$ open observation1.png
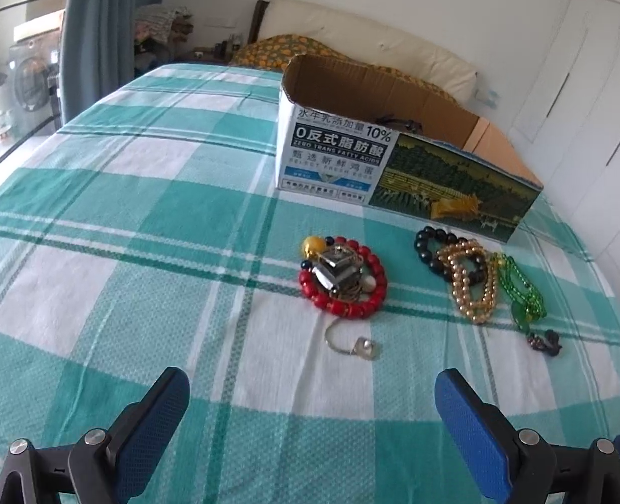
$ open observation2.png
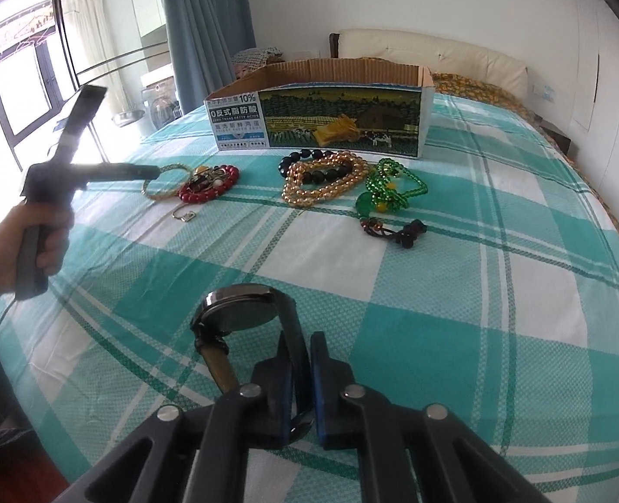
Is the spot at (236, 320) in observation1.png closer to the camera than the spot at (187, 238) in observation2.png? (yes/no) yes
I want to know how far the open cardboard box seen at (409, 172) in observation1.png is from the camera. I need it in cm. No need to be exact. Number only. 26
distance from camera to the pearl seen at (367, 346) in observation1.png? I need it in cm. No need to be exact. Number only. 18
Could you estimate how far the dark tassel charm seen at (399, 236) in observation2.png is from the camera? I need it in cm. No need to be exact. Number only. 18
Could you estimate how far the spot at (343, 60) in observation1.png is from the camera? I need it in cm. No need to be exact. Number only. 182
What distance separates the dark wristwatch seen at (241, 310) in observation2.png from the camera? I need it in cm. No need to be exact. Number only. 11
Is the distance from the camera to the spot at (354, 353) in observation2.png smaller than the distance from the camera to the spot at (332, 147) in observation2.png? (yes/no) yes
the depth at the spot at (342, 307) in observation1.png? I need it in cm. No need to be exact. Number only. 19
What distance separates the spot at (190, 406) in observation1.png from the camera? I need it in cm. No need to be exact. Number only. 13
